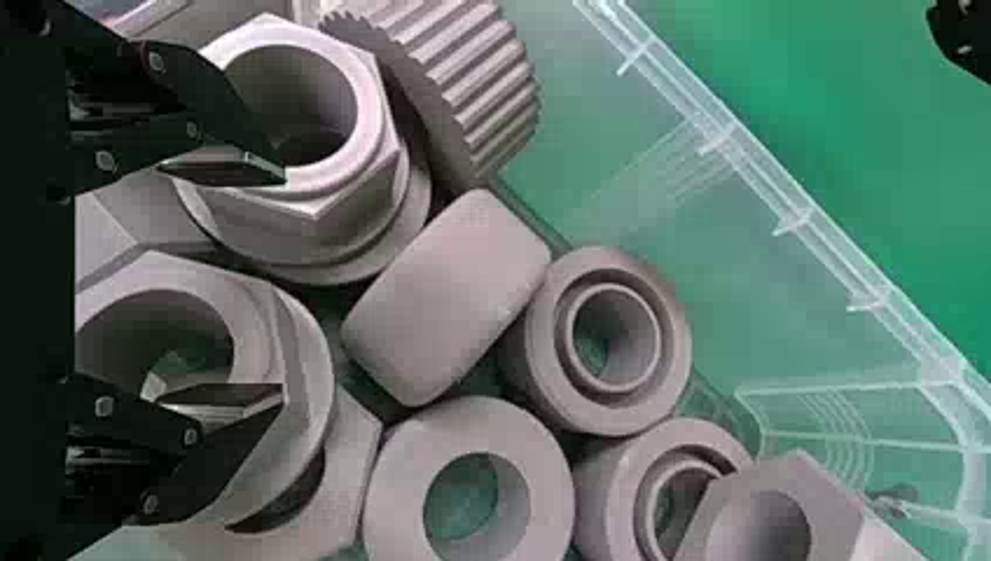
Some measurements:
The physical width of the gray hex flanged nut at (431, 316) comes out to 5.0 cm.
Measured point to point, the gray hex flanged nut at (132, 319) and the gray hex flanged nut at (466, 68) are 16.4 cm apart.
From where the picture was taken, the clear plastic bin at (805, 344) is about 25.3 cm away.
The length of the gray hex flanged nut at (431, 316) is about 8.9 cm.
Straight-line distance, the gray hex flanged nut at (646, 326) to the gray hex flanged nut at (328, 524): 18.3 cm.
